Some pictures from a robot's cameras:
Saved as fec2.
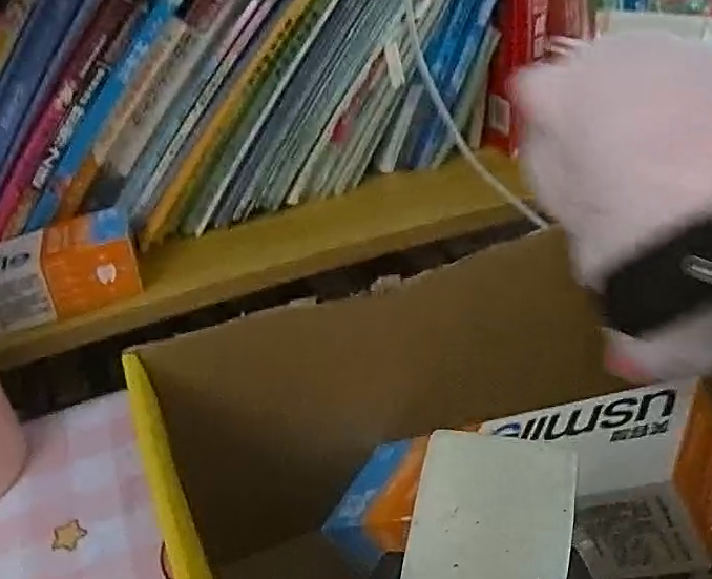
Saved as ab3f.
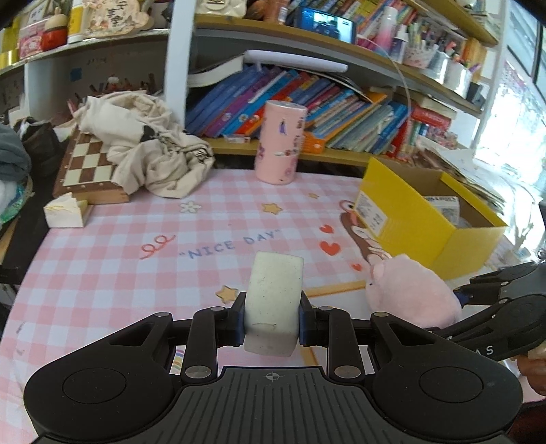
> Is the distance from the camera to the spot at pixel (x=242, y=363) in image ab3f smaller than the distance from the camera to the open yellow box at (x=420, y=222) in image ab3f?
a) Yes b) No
a
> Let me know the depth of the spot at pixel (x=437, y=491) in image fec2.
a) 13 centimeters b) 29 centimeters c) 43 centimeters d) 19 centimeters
a
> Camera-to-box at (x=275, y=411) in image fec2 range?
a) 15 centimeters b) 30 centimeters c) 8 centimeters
b
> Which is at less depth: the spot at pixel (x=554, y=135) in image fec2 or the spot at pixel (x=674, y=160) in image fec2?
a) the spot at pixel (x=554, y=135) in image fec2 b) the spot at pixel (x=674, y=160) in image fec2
b
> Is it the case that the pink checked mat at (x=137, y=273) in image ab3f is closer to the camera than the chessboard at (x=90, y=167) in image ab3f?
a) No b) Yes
b
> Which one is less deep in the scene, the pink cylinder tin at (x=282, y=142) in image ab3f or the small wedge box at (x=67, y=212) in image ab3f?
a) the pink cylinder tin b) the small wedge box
b
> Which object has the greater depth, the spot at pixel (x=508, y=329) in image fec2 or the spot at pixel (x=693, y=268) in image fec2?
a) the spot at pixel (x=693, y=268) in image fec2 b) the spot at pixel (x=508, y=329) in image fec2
b
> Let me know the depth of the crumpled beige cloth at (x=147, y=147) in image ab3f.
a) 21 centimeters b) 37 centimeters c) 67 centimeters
b
